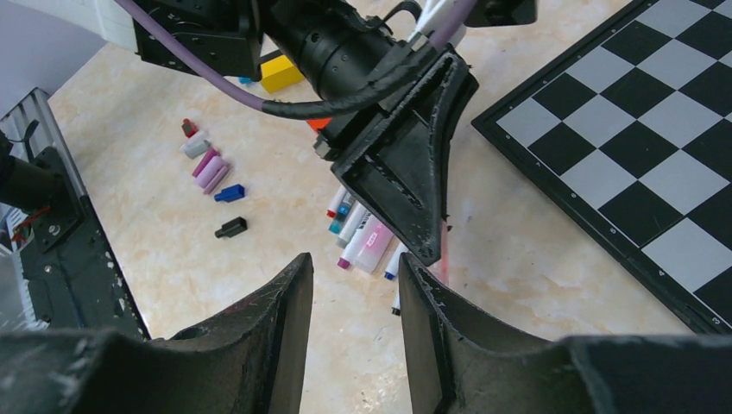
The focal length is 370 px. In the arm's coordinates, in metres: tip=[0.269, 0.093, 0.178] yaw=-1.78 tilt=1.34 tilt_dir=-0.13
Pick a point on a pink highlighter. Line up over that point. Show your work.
Pink highlighter: pixel (380, 237)
Where the gripper would land: (430, 325)
Offset right in the picture ≈ -0.036 m
Offset up in the picture ≈ 0.072 m
Picture right, in the arm's axes = (cos(yaw), sin(yaw)) = (cos(-1.78), sin(-1.78)) = (-0.208, -0.978)
Picture up, in the arm's axes = (-sin(yaw), cos(yaw)) = (0.978, -0.208)
Move = offset right * picture right + offset up * picture up = -0.036 * (-0.208, -0.978) + 0.072 * (0.978, -0.208) = (0.078, 0.020) m
Goal = tip + move = (0.269, 0.093) + (0.078, 0.020) = (0.347, 0.113) m
Distance to move = sqrt(0.078^2 + 0.020^2) = 0.081 m
Lined up already (within 0.02 m)? 0.081 >= 0.02, so no
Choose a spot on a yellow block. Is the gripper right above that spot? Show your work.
Yellow block: pixel (280, 73)
Where the gripper would land: (430, 325)
Offset right in the picture ≈ -0.151 m
Offset up in the picture ≈ 0.290 m
Picture right, in the arm's axes = (cos(yaw), sin(yaw)) = (cos(-1.78), sin(-1.78)) = (-0.208, -0.978)
Picture up, in the arm's axes = (-sin(yaw), cos(yaw)) = (0.978, -0.208)
Move = offset right * picture right + offset up * picture up = -0.151 * (-0.208, -0.978) + 0.290 * (0.978, -0.208) = (0.315, 0.087) m
Goal = tip + move = (0.269, 0.093) + (0.315, 0.087) = (0.584, 0.180) m
Distance to move = sqrt(0.315^2 + 0.087^2) = 0.327 m
Lined up (within 0.02 m)? 0.327 >= 0.02, so no
